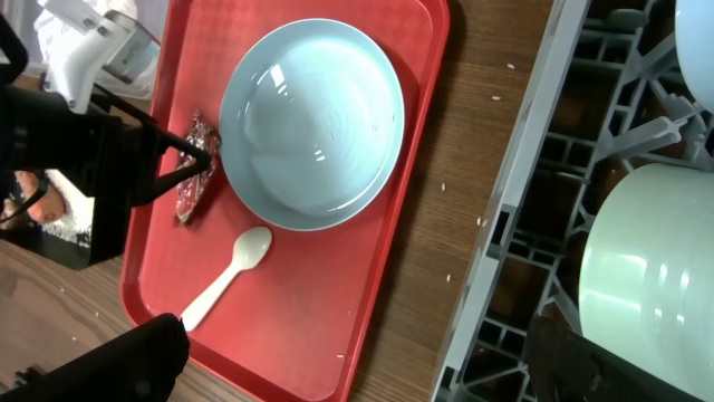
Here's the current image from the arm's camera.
[request] Rotating the image by a half turn, which half holds the red shiny wrapper at pixel (199, 130), right or left?
[reply] right
[request] If y increases upward from the bottom of the image, is the y of the red shiny wrapper at pixel (199, 130) minus the y of the white spoon at pixel (251, 246) positive or negative?
[reply] positive
[request] For a grab at the centre of this view, which way should the robot correct to get the red shiny wrapper at pixel (199, 130), left or right?
[reply] left
